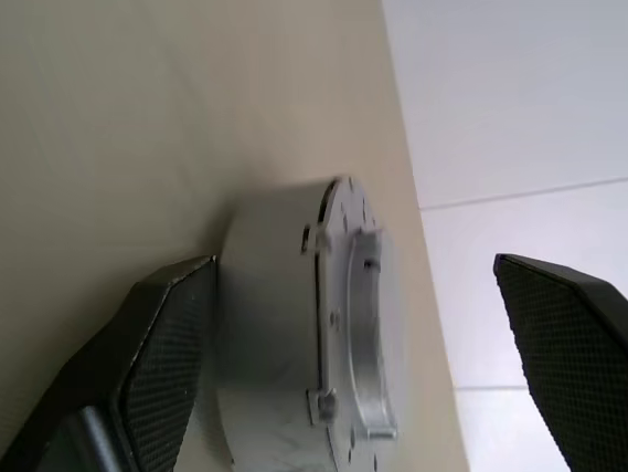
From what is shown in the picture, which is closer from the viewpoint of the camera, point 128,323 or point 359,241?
point 128,323

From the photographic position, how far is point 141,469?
0.201 feet

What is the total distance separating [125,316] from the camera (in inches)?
2.65

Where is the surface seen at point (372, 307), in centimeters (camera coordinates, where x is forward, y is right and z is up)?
(10.5, 1.4, -1.7)

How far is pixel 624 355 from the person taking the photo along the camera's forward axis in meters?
0.061

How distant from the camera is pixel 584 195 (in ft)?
2.108

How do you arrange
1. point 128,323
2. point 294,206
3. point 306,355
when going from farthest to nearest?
point 294,206 → point 306,355 → point 128,323

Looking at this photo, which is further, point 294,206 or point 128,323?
point 294,206

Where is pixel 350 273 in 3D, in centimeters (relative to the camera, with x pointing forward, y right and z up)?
(10.9, 0.9, -0.9)

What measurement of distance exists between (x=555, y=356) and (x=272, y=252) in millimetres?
60

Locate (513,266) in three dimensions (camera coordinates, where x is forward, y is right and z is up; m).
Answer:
(0.094, 0.043, -0.007)

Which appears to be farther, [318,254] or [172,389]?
[318,254]

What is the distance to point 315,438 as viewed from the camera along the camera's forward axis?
0.301 ft

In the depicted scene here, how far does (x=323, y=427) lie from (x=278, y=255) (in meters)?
0.038

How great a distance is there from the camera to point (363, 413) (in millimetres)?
108

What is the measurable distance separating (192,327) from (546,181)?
681 mm

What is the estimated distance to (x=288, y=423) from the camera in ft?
0.301

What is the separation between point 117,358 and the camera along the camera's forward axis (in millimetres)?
61

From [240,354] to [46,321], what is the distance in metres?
0.039

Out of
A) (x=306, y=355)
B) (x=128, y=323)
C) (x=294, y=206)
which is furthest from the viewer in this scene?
(x=294, y=206)

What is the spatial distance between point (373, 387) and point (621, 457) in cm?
5.2

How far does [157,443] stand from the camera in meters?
0.066
